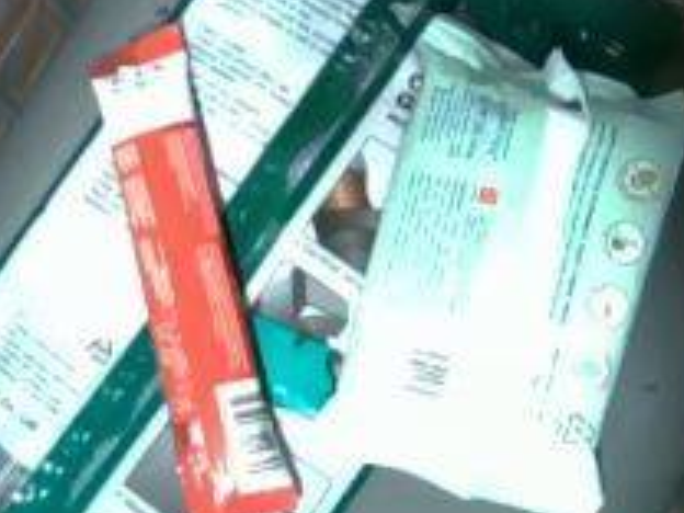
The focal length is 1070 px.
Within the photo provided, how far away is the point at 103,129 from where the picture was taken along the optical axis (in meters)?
0.351

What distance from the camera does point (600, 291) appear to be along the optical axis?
33.3 centimetres

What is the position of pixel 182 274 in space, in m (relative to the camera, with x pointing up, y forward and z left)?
(-0.006, 0.334, 0.051)

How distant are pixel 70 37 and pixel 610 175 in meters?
0.175

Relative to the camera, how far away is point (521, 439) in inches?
12.98

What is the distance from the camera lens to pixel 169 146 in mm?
339

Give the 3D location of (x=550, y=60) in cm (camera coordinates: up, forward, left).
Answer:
(6.1, 34.6, -6.1)

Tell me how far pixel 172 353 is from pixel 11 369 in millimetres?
57

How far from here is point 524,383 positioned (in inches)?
12.98

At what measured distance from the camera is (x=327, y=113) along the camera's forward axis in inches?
13.64

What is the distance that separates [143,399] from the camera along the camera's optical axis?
0.340 meters

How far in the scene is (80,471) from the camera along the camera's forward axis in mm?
337

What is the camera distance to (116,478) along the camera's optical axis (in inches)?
13.22

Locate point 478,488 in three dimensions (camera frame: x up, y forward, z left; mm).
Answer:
(-67, 331, -37)

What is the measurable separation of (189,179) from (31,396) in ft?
0.290
